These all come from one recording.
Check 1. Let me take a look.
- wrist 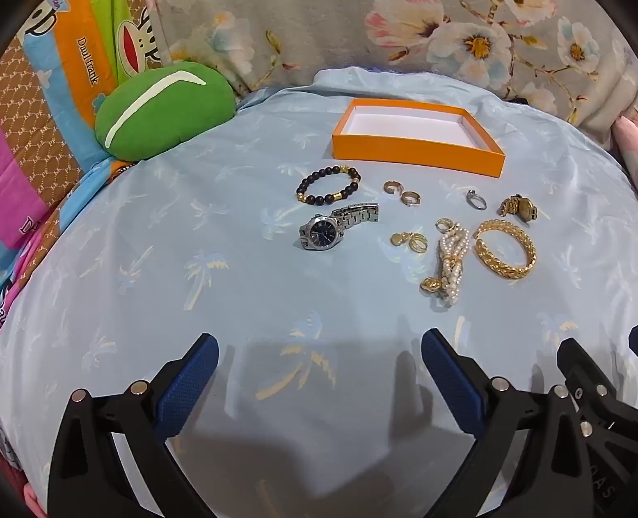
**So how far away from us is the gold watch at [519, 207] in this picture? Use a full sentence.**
Looking through the camera, the gold watch at [519, 207] is about 18.2 centimeters away.

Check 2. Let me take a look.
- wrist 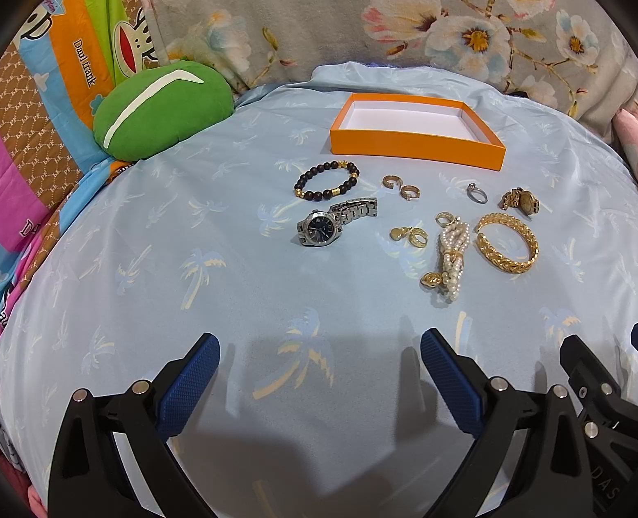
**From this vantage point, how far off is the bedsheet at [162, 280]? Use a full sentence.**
The bedsheet at [162, 280] appears at a camera distance of 17.2 centimeters.

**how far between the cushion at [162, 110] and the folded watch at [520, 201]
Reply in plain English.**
Straight-line distance, the cushion at [162, 110] to the folded watch at [520, 201]: 63.0 centimeters.

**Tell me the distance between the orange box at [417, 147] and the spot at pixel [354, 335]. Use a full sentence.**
A string stretched from the orange box at [417, 147] to the spot at pixel [354, 335] would measure 21.5 centimeters.

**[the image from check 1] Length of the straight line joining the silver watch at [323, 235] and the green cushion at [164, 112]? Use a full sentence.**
distance from the silver watch at [323, 235] to the green cushion at [164, 112] is roughly 50.2 centimeters

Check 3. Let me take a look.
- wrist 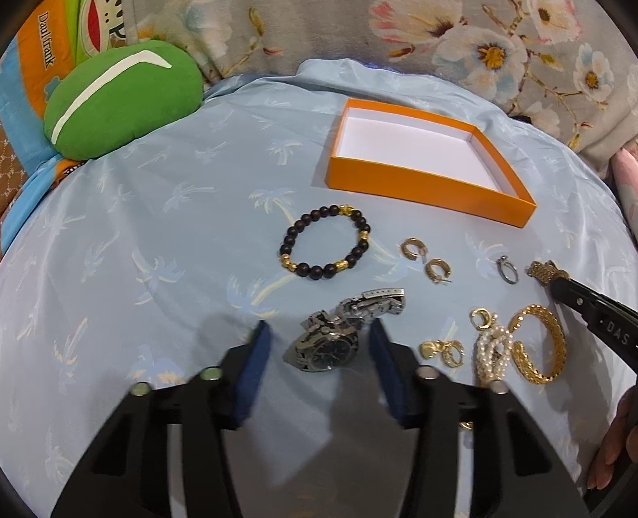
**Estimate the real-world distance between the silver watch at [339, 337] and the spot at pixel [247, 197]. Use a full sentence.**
The Euclidean distance from the silver watch at [339, 337] to the spot at pixel [247, 197] measures 14.3 centimeters.

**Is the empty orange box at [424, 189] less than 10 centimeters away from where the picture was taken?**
no

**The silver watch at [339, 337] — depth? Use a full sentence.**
The silver watch at [339, 337] lies at roughly 10.8 centimeters from the camera.

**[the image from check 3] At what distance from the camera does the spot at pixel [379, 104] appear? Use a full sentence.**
The distance between the lens and the spot at pixel [379, 104] is 31.0 centimeters.

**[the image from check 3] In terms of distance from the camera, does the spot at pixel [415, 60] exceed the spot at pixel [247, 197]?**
yes

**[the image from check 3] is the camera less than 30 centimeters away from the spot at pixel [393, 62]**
no

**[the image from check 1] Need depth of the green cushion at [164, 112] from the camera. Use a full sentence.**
The green cushion at [164, 112] appears at a camera distance of 40.0 centimeters.

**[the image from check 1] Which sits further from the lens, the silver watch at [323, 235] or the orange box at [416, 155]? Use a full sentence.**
Seen from the camera, of the orange box at [416, 155] and the silver watch at [323, 235] the further one is the orange box.

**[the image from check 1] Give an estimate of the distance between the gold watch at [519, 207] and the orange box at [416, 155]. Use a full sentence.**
The distance of the gold watch at [519, 207] from the orange box at [416, 155] is about 12.5 centimeters.

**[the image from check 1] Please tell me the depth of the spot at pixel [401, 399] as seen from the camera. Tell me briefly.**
The depth of the spot at pixel [401, 399] is 10.6 centimeters.

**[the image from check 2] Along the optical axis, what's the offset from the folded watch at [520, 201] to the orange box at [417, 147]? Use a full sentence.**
The camera's distance to the orange box at [417, 147] is greater than its distance to the folded watch at [520, 201] by 6.3 centimeters.

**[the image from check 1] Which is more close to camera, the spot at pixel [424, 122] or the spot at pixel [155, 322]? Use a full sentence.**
Of the spot at pixel [424, 122] and the spot at pixel [155, 322], nearest the camera position is the spot at pixel [155, 322].

